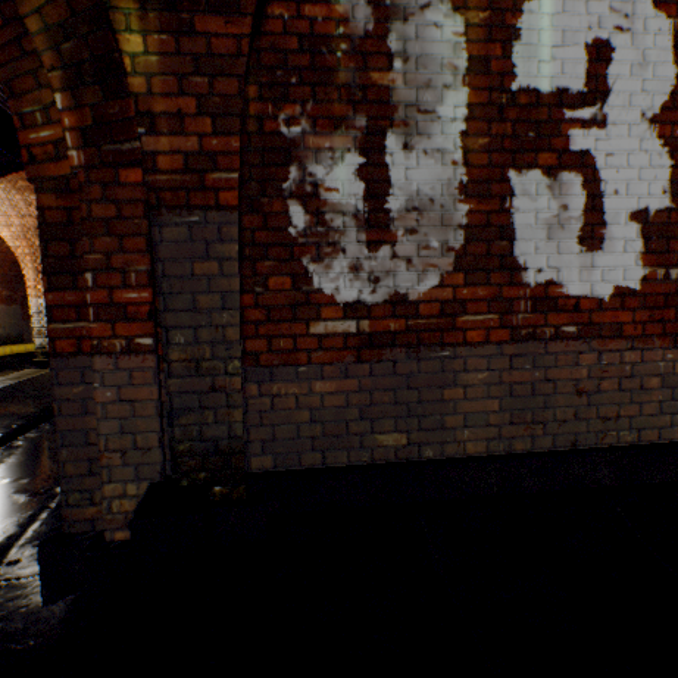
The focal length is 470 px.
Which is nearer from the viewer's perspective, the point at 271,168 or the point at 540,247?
the point at 271,168

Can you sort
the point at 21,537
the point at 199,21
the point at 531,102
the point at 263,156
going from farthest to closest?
the point at 21,537
the point at 531,102
the point at 263,156
the point at 199,21

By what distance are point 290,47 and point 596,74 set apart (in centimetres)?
194

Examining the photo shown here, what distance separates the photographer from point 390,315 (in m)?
2.99

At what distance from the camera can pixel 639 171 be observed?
10.7 feet

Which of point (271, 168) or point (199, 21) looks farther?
point (271, 168)

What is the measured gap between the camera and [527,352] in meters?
3.19

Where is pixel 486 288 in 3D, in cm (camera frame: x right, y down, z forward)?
(93, -31, 310)

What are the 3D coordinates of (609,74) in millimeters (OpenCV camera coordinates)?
(1695, -1670, 3171)

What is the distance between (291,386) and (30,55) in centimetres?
235

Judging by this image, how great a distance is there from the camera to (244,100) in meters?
2.72

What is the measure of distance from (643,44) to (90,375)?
4023mm

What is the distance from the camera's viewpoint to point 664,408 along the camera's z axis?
343 cm

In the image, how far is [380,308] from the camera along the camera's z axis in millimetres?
2972

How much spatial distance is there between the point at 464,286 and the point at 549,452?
4.13 feet

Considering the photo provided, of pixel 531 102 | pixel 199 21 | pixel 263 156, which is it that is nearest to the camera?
pixel 199 21

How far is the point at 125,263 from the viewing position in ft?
8.38

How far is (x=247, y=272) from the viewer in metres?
2.79

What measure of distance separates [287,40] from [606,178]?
7.17ft

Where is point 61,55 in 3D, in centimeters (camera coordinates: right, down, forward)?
(-147, -149, 240)

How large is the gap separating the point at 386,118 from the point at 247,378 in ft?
5.84

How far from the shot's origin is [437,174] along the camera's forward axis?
2.99 meters

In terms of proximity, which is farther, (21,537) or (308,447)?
(21,537)
